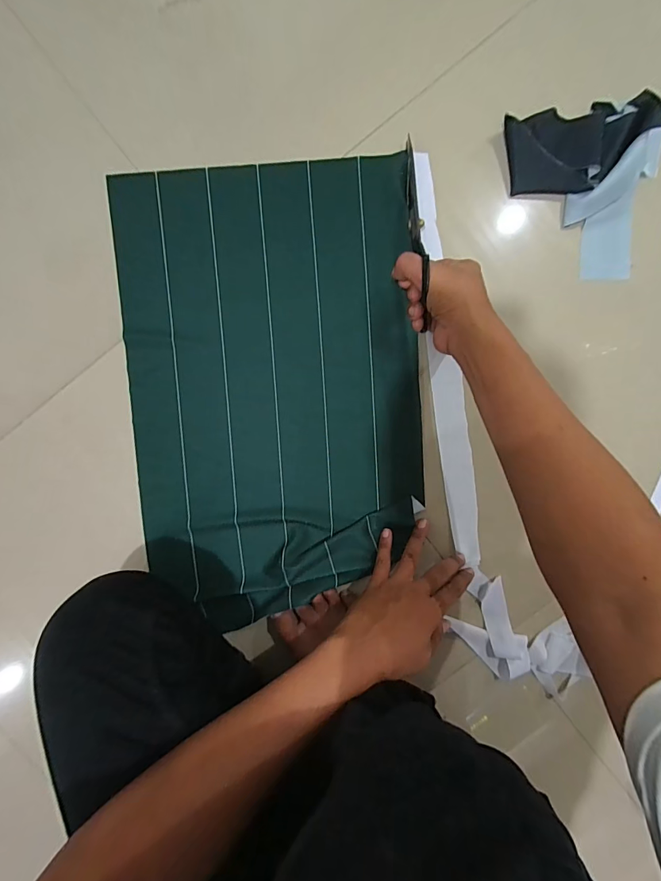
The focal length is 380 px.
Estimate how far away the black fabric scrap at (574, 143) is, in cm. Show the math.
Edge pixels: (505, 154), (660, 126)
Physical size ~ 17.9 cm
Apparent size = sqrt((660 - 505)**2 + (154 - 126)**2) = 158 px
Distance = focal length * physical size / apparent size = 380 * 17.9 / 158 = 43.1 cm
